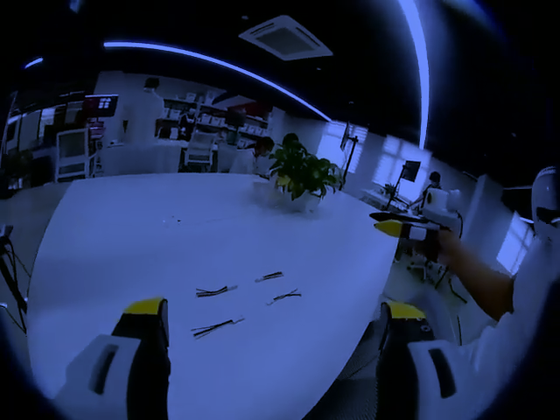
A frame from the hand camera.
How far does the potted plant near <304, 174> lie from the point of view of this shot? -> 82 cm.
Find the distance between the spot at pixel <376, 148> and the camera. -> 472 cm.
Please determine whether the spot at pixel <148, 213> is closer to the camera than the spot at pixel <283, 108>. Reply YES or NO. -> YES.
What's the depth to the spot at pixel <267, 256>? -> 51 cm.
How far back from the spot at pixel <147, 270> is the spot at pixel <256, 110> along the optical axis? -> 564 cm.
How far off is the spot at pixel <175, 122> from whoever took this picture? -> 418 cm.
